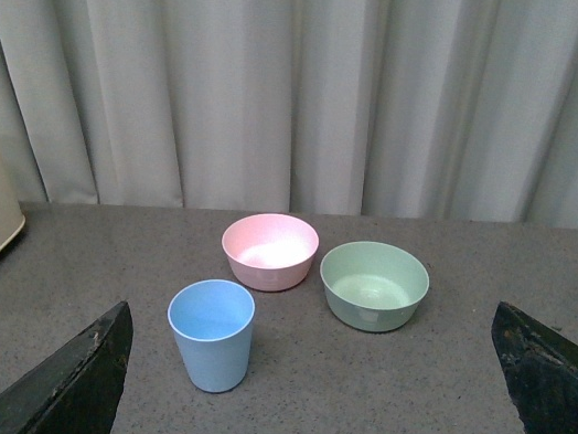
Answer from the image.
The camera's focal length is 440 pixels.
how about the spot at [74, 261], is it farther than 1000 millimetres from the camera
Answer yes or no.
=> No
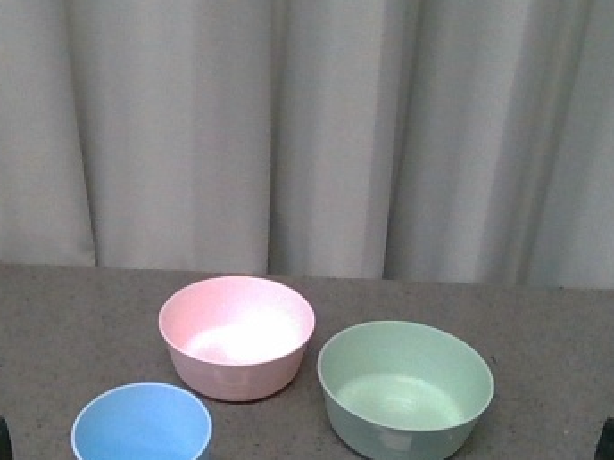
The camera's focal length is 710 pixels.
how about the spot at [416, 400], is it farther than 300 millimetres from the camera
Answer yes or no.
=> Yes
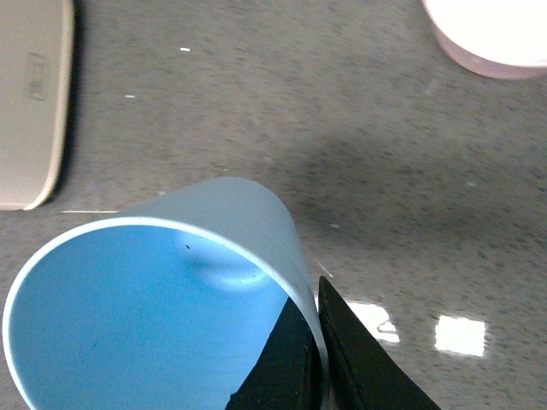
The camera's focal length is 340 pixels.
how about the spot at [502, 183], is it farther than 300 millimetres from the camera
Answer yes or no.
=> No
